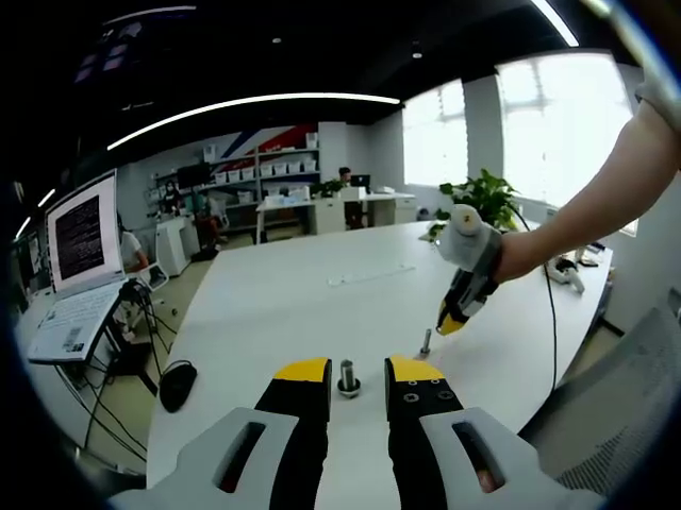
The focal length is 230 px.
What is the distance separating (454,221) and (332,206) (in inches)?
116.41

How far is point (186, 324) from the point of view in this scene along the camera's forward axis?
452 mm

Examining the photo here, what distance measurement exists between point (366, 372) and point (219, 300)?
1.607 feet

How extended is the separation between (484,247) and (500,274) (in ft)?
0.163

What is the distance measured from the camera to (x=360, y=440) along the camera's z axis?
22.7 cm

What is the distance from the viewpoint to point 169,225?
2412mm

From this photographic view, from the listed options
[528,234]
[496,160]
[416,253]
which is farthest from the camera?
[496,160]

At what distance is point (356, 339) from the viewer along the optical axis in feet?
1.419

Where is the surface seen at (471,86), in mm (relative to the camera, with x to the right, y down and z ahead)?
(1525, -2265, 1984)

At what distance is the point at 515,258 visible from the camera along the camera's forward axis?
233 millimetres

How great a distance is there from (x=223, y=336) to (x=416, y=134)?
167.17 inches

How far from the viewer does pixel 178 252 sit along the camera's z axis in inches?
104.92

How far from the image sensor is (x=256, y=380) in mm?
322

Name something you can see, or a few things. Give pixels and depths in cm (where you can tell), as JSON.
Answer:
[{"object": "black mouse", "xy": [176, 385]}, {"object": "larger stud", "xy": [348, 379], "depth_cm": 29.2}, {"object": "stand", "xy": [135, 359]}, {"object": "potted plant", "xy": [484, 202], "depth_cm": 86.9}, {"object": "small stud", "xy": [426, 345], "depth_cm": 36.6}]

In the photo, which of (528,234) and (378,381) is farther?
(378,381)

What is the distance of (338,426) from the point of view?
0.816 ft

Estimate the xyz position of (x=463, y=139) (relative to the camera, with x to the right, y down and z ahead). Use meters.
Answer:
(1.538, -1.708, 2.605)

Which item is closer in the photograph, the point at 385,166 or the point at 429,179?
the point at 429,179
